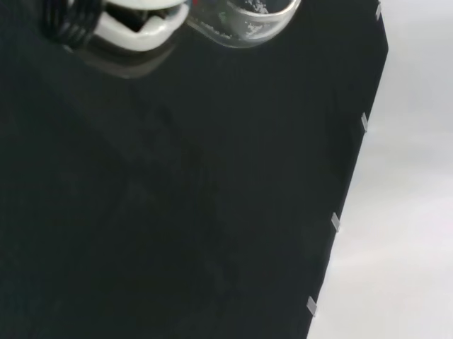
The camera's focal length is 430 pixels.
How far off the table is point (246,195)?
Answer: It's 0.000 m up.
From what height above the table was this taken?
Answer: The camera is at 0.287 m.
